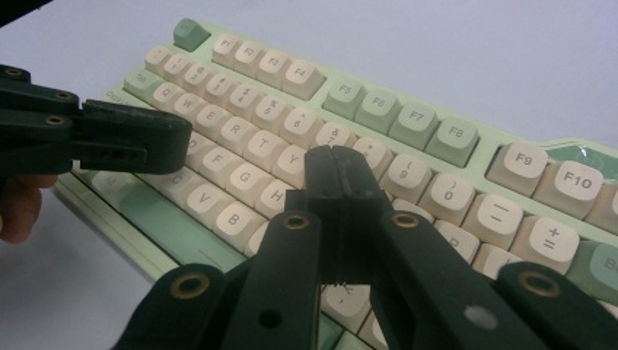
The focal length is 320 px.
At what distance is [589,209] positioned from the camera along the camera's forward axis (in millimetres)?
117

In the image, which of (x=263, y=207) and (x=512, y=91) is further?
(x=512, y=91)

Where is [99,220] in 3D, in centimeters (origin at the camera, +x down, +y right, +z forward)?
(2.2, -10.1, 15.3)

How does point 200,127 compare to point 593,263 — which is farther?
point 200,127

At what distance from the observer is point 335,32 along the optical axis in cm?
24.9

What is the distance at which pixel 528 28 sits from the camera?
8.90 inches

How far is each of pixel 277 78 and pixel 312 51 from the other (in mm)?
79

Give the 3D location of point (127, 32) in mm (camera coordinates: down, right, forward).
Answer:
(-130, -163, 284)

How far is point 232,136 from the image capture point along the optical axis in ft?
0.524

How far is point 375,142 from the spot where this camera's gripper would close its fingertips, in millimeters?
43

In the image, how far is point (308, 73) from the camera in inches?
6.62

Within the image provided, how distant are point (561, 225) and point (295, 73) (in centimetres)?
13.5

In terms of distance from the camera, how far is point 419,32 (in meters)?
0.237

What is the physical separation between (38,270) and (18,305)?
0.055 ft

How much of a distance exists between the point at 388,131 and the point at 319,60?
10.7cm

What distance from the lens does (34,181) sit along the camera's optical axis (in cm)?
12.9

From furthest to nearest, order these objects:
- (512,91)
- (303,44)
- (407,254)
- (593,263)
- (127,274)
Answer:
(303,44), (512,91), (127,274), (593,263), (407,254)

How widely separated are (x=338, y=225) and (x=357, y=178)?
1.5 centimetres

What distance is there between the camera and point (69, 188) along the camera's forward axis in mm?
164

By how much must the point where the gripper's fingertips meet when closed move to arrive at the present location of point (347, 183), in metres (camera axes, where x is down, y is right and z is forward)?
(-0.006, 0.002, -0.028)

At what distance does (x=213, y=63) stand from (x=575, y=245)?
20.0 cm

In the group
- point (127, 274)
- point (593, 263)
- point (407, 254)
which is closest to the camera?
point (407, 254)

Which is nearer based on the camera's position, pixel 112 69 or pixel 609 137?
pixel 609 137

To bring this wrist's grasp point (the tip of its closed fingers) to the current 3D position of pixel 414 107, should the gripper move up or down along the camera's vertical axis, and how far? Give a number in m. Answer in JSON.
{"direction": "up", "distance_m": 0.040}

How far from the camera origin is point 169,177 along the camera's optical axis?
0.151m

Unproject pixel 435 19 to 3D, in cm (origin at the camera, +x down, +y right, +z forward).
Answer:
(-12.1, 9.9, 24.4)

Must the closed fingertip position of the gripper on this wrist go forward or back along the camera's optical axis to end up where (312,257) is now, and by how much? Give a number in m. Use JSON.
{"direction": "back", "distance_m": 0.050}
